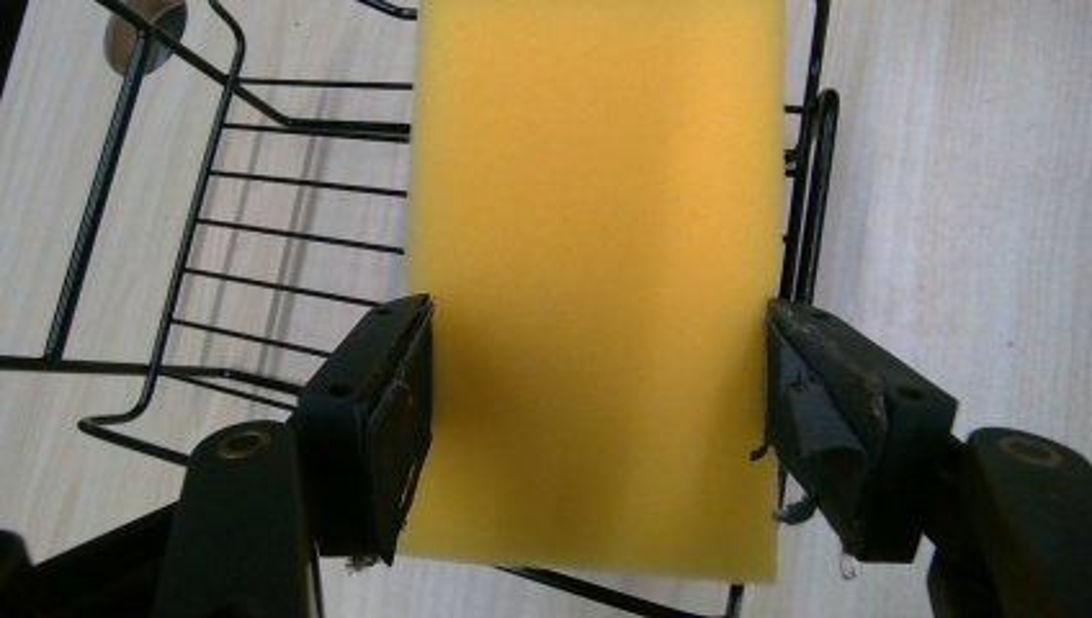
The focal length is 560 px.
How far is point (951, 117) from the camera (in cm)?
16.7
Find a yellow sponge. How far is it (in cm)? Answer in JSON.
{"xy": [593, 287], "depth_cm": 9.6}
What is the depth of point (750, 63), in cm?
9.6
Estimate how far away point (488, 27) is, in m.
0.101
